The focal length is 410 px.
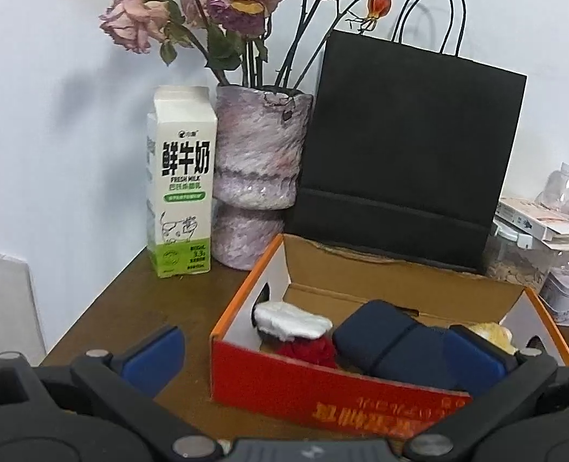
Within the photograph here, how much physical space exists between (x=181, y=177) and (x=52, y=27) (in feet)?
1.398

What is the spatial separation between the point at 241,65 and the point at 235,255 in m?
0.245

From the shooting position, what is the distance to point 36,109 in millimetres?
617

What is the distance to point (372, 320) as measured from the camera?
37.2 cm

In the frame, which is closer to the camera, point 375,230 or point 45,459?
point 45,459

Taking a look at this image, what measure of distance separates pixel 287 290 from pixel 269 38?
1.170 feet

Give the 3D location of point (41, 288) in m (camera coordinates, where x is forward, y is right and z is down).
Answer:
(0.759, -0.528, 0.125)

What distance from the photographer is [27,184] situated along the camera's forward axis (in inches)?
26.48

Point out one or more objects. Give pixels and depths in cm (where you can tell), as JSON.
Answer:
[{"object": "navy pouch", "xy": [387, 345], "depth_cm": 33.9}, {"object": "milk carton", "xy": [181, 183], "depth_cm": 46.2}, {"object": "black paper bag", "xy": [403, 156], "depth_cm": 47.0}, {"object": "yellow plush toy", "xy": [496, 334]}]

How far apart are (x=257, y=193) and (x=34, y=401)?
1.411 ft

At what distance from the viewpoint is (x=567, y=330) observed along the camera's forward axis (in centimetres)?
47.9

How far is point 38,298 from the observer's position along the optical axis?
30.34 inches

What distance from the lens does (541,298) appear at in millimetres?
526

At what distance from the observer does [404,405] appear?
0.275m

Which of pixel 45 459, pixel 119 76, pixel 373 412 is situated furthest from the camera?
pixel 119 76

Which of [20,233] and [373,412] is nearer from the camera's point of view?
[373,412]

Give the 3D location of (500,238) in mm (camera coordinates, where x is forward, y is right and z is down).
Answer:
(479, 283, 10)

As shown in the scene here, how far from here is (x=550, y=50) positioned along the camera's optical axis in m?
0.477
